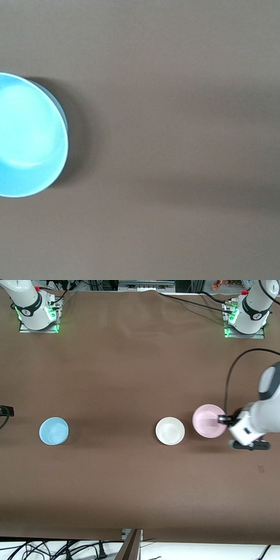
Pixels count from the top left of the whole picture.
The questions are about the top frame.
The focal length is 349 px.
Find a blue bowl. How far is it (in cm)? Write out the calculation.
Pixel: (3, 134)
Endpoints: (4, 73), (4, 197)
Size in the image = 197 − 73 = 124 px
Actual size ≈ 11.8 cm
Distance = focal length × actual size / size in the image = 349 × 11.8 / 124 = 33.2 cm
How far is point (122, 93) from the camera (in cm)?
33.7
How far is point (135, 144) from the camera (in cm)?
35.5
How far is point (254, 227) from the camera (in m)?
0.378
